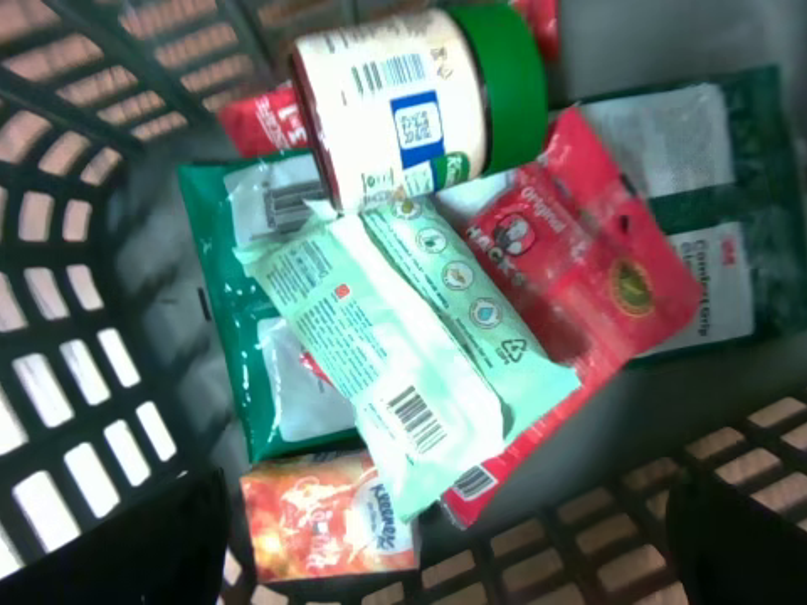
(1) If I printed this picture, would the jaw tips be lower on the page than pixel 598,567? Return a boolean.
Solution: False.
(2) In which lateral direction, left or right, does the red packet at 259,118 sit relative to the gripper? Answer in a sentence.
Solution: For alignment with the red packet at 259,118, the direction of travel is left.
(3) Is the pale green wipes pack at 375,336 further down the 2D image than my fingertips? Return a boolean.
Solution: False.
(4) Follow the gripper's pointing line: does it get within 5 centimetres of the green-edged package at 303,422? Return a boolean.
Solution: false
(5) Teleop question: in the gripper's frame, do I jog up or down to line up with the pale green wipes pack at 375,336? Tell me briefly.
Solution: Go down.
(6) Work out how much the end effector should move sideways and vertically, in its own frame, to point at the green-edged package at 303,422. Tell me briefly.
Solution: Move 6.6 centimetres to the left and 9.2 centimetres down.
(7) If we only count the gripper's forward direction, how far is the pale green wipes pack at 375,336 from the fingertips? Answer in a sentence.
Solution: In the pointing direction, the distance still to close between the jaws and the pale green wipes pack at 375,336 is 11.2 centimetres.
